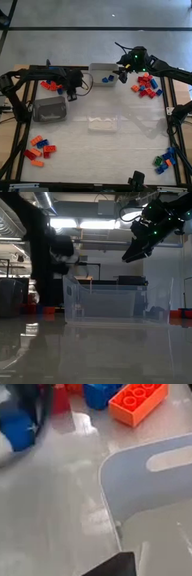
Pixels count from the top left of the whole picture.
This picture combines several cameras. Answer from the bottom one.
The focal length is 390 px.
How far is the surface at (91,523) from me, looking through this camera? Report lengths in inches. Approx. 13.8 inches.
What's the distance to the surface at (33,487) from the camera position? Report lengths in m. Approx. 0.384 meters.
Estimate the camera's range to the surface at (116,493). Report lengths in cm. Approx. 31.2 centimeters.
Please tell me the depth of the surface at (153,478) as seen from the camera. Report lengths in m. Approx. 0.312 meters.
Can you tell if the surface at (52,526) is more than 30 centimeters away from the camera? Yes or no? Yes.
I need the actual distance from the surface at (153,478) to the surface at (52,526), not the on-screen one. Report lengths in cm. Approx. 10.2 centimeters.
